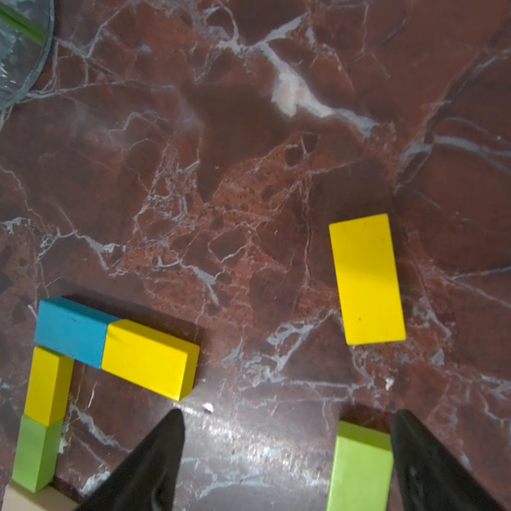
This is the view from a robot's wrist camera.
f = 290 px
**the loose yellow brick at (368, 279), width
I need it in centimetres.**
About 3.0cm.

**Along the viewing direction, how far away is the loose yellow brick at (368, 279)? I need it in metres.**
About 0.148m.

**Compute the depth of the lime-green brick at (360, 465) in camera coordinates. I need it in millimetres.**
About 151mm.

